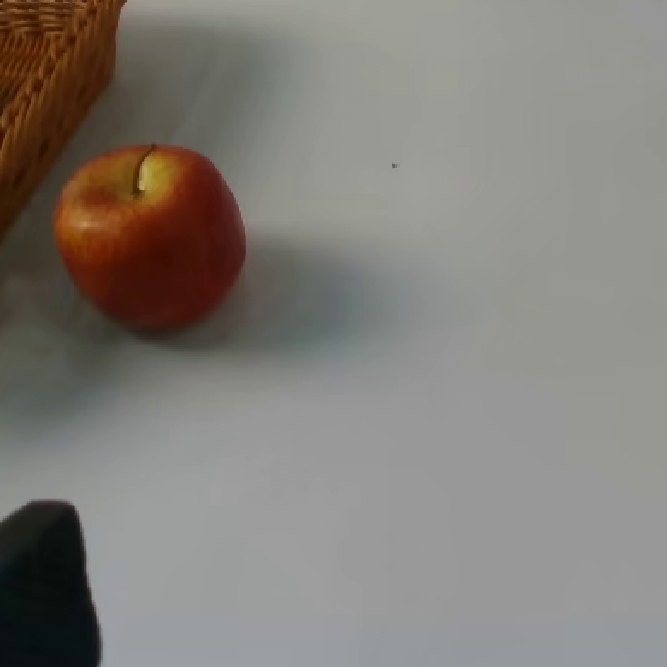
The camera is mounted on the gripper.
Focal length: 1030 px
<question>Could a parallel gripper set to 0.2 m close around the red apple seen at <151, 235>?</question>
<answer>yes</answer>
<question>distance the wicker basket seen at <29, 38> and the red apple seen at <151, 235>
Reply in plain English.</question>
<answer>The real-world distance between the wicker basket seen at <29, 38> and the red apple seen at <151, 235> is approximately 0.253 m.</answer>
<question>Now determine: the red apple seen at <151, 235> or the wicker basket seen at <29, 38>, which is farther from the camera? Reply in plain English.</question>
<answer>For the red apple seen at <151, 235> versus the wicker basket seen at <29, 38>, the deeper object is the wicker basket.</answer>
